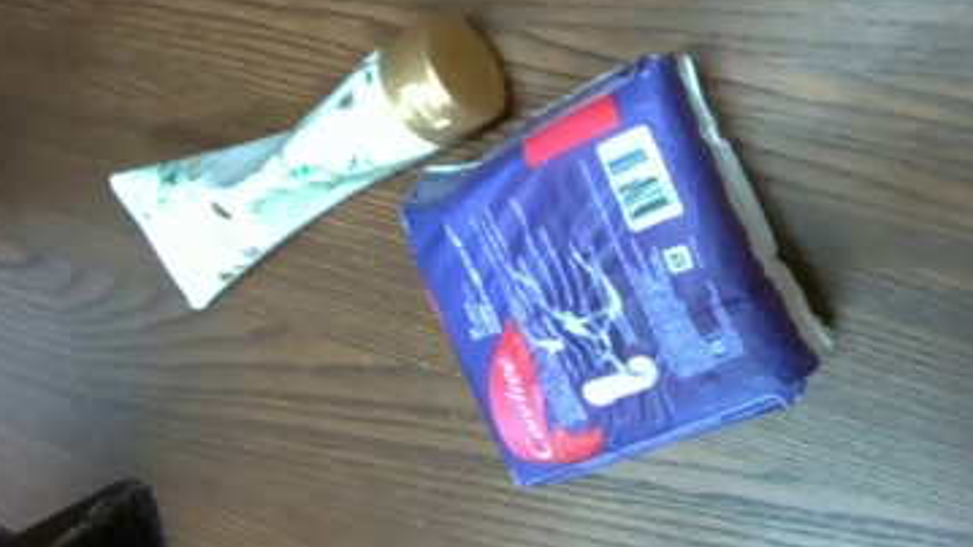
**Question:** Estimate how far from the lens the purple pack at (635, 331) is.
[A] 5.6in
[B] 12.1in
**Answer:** [B] 12.1in

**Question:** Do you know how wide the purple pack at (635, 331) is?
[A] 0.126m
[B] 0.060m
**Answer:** [A] 0.126m

